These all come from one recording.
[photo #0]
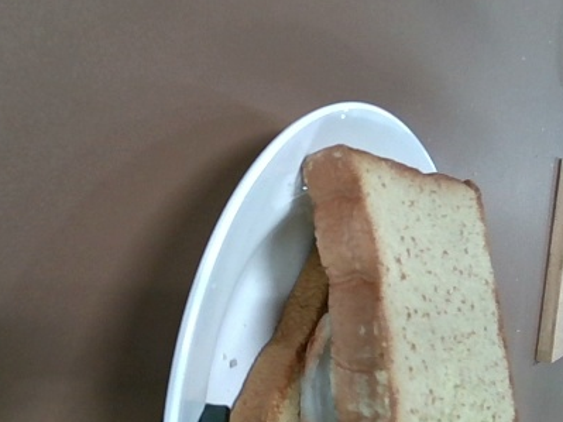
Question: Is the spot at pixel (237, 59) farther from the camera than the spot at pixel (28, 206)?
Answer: Yes.

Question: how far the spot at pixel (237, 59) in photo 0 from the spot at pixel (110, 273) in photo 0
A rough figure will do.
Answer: Approx. 8 centimetres.

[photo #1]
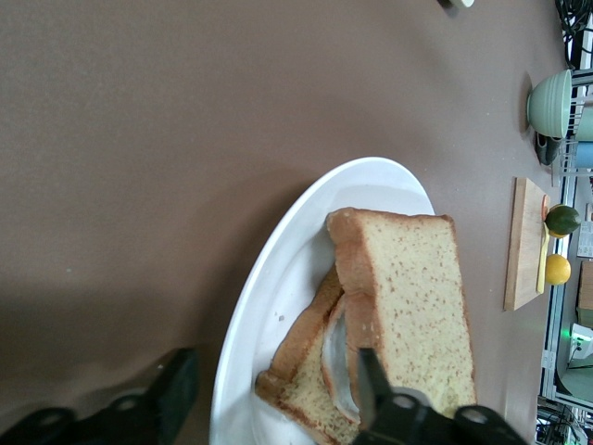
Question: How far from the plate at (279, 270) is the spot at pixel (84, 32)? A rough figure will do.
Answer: Approx. 11 centimetres.

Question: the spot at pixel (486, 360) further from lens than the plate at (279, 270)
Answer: Yes.

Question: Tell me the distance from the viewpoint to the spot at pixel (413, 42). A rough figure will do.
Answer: Approx. 29 centimetres.

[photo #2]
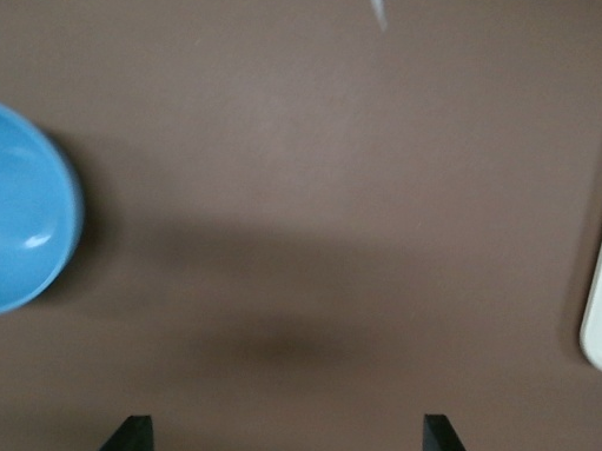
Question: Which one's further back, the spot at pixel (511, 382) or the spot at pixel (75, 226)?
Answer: The spot at pixel (511, 382).

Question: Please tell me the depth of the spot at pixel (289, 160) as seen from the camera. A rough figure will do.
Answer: Approx. 34 centimetres.

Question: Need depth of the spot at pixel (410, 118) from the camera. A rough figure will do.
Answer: Approx. 34 centimetres.

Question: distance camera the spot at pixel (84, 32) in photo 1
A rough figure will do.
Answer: Approx. 12 centimetres.

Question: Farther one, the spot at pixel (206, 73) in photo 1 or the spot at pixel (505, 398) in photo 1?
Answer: The spot at pixel (505, 398) in photo 1.

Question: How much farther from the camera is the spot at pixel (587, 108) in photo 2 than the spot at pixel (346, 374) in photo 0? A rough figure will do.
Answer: 18 centimetres.

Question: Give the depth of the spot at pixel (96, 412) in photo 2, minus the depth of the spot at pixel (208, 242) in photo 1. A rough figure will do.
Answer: 20 centimetres.

